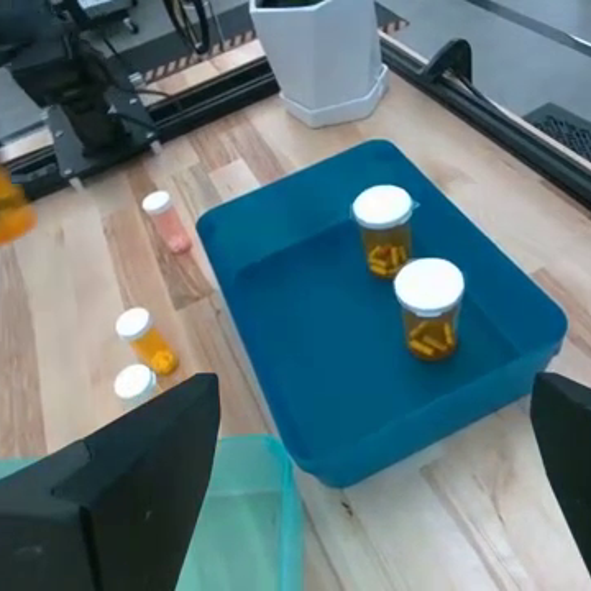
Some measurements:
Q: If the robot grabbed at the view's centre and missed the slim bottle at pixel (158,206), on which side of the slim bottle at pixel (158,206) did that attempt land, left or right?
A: right
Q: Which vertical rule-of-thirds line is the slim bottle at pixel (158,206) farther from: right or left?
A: right
